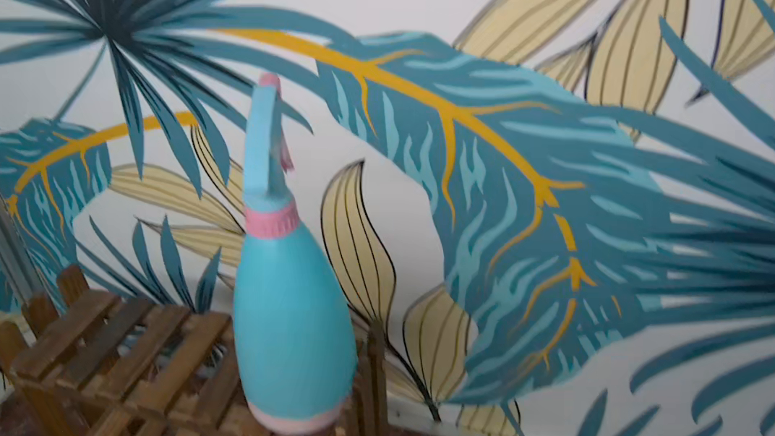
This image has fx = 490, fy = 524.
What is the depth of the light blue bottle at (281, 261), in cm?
29.2
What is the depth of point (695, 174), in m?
0.419
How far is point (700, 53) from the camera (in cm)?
37.6
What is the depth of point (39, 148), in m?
0.651
